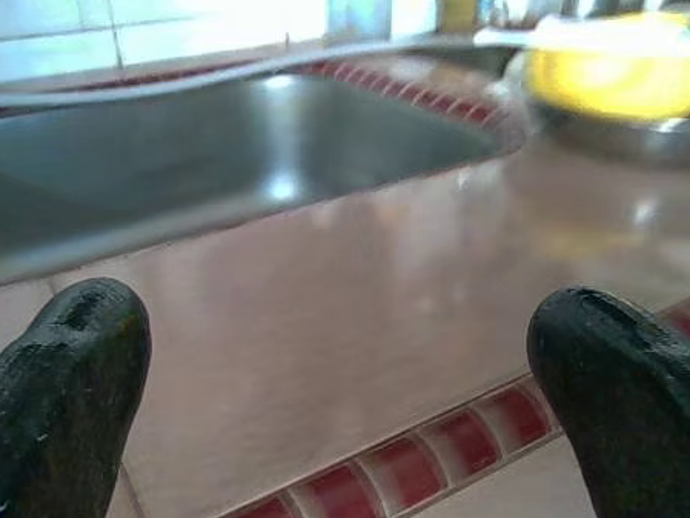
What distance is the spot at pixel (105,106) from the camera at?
It's roughly 537 millimetres from the lens.

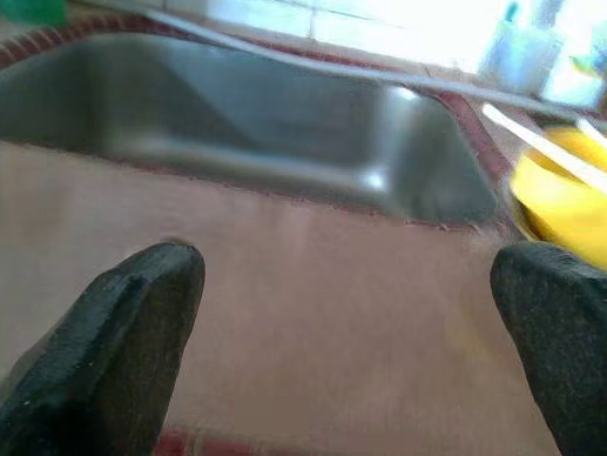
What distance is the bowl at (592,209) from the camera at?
It's roughly 207 millimetres from the lens.

